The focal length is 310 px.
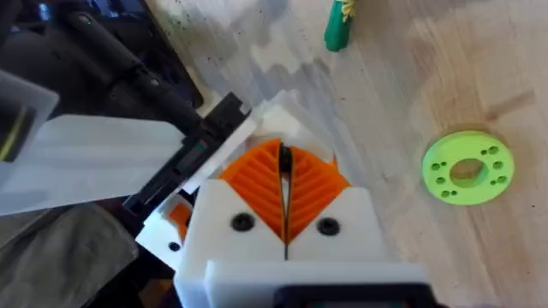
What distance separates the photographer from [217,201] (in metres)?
0.131

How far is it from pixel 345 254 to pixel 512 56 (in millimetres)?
308

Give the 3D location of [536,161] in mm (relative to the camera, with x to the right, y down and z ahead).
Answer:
(280, 13, 340)

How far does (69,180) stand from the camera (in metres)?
0.158

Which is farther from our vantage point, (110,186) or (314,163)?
(110,186)

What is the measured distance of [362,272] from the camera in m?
0.093

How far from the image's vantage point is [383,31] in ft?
1.046

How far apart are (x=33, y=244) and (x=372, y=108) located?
3.806 ft

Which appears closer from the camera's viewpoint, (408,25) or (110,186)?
(110,186)

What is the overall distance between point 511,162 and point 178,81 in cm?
38.6

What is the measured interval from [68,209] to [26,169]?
1240 millimetres

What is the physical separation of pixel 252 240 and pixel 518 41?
1.080 feet

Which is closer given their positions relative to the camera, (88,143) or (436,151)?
(88,143)

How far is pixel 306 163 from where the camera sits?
16.1cm

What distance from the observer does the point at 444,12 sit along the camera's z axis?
30.0 cm

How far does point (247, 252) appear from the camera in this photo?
107 mm

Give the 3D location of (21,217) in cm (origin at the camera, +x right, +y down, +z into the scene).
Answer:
(-84.8, 22.6, 103.6)

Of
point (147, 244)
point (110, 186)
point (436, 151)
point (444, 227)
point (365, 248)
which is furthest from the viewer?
point (444, 227)

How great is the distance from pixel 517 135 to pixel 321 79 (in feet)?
0.710

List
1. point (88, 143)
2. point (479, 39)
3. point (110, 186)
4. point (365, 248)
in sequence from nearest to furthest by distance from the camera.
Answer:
point (365, 248)
point (88, 143)
point (110, 186)
point (479, 39)

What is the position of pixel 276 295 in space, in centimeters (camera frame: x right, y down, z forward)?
(-0.1, 4.2, 8.9)

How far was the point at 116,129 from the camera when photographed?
0.166 m

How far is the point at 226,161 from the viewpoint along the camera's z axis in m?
0.205
